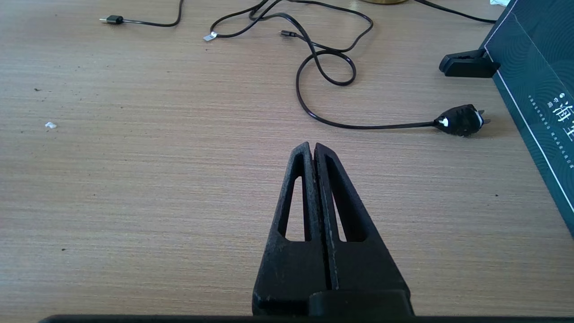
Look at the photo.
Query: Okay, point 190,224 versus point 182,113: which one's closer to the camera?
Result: Point 190,224
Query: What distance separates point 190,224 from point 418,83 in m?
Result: 0.339 m
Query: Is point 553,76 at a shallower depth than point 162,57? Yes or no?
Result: Yes
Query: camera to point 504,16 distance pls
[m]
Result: 0.388 m
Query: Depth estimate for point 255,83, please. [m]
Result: 0.374 m
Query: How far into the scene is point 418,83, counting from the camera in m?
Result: 0.393 m
